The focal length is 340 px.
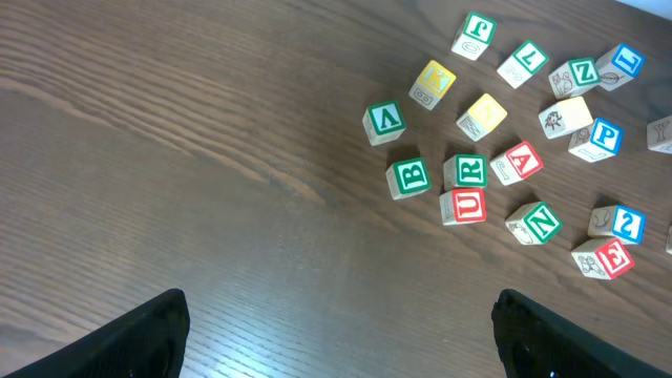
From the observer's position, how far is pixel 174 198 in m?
0.32

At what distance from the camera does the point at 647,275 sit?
1.123 ft

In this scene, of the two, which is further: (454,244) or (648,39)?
(648,39)

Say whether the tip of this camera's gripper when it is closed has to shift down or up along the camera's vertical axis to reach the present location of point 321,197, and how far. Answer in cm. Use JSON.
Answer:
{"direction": "up", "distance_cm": 2.6}

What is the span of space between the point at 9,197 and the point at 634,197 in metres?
0.61

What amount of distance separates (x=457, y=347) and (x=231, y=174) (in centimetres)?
26.6

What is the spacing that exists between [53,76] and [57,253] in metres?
0.17

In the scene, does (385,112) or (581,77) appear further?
(581,77)

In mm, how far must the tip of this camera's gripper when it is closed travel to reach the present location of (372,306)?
234

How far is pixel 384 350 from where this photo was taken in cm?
30.9

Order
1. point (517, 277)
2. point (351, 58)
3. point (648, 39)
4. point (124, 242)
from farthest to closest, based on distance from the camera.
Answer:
point (648, 39) → point (351, 58) → point (517, 277) → point (124, 242)

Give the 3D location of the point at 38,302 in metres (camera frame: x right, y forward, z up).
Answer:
(-0.259, 0.291, -0.098)

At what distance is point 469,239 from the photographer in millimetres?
334

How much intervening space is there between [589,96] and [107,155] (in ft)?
1.66

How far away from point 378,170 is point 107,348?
0.29m

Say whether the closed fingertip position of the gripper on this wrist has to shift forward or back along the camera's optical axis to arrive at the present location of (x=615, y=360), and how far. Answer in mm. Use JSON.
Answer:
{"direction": "back", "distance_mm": 36}

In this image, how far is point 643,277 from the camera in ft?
1.12

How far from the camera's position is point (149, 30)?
1.141 feet

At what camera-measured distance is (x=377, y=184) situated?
337mm

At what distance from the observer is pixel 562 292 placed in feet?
1.09

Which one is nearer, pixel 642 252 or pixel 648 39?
pixel 642 252

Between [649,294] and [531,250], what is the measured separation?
0.13 meters

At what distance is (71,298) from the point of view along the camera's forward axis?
0.965ft

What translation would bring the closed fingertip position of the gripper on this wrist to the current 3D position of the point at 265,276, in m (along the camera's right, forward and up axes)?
(-0.067, 0.216, -0.046)

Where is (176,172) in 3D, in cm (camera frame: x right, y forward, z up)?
(-15.4, 32.2, 1.6)

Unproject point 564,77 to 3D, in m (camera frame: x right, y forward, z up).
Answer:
(0.237, 0.355, 0.118)

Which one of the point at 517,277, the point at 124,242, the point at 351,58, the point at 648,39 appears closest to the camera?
the point at 124,242
